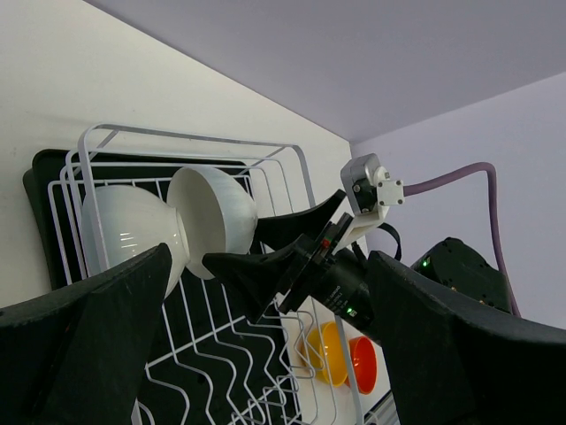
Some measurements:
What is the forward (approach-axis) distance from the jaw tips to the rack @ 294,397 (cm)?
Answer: 3.5 centimeters
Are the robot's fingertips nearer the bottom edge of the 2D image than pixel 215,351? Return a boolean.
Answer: False
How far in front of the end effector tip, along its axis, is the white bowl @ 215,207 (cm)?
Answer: 13.0 centimeters
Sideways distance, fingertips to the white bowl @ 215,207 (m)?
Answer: Left by 0.058 meters
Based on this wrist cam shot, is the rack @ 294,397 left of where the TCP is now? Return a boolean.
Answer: False
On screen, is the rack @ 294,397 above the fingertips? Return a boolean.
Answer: False
